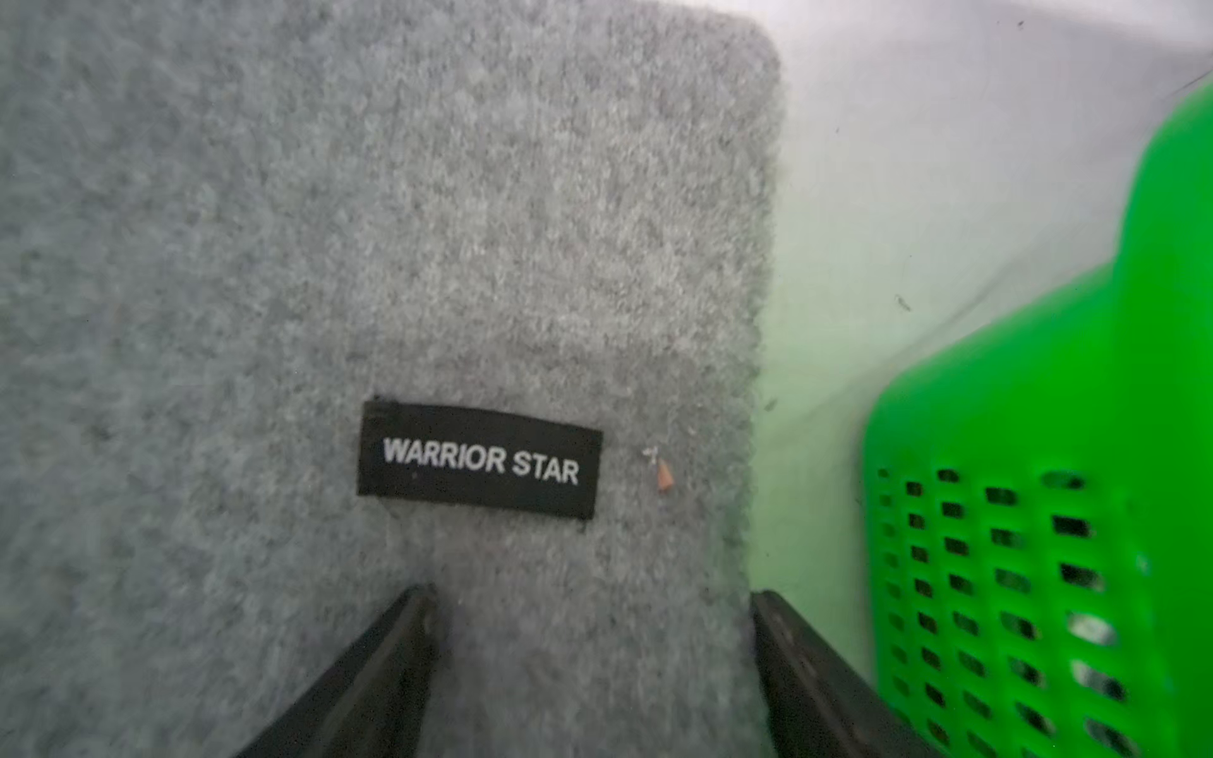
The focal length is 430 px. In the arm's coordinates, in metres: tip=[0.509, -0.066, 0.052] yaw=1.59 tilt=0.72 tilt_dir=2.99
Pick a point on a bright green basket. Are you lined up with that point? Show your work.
Bright green basket: pixel (1038, 446)
Going straight down, the gripper lands at: (594, 600)
Offset right in the image ≈ 0.072 m
Offset up in the image ≈ 0.032 m
Image right, in the arm's axes = (cos(yaw), sin(yaw)) = (cos(1.59), sin(1.59)) = (-0.019, 1.000)
Image up, in the arm's axes = (-sin(yaw), cos(yaw)) = (-1.000, -0.019)
Move = offset right × image right + offset up × image up = 0.072 × (-0.019, 1.000) + 0.032 × (-1.000, -0.019) = (-0.033, 0.071) m
Goal = tip + move = (0.509, -0.066) + (-0.033, 0.071) = (0.476, 0.005) m
Length of the move = √((-0.033)² + 0.071²) = 0.078 m
Lined up (within 0.02 m)? 0.078 ≥ 0.02, so no
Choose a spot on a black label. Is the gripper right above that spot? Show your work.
Black label: pixel (444, 453)
Going straight down, the gripper lands at: (594, 600)
Offset right in the image ≈ -0.036 m
Offset up in the image ≈ 0.033 m
Image right, in the arm's axes = (cos(yaw), sin(yaw)) = (cos(1.59), sin(1.59)) = (-0.019, 1.000)
Image up, in the arm's axes = (-sin(yaw), cos(yaw)) = (-1.000, -0.019)
Move = offset right × image right + offset up × image up = -0.036 × (-0.019, 1.000) + 0.033 × (-1.000, -0.019) = (-0.032, -0.037) m
Goal = tip + move = (0.509, -0.066) + (-0.032, -0.037) = (0.477, -0.103) m
Length of the move = √((-0.032)² + (-0.037)²) = 0.049 m
Lined up (within 0.02 m)? 0.049 ≥ 0.02, so no
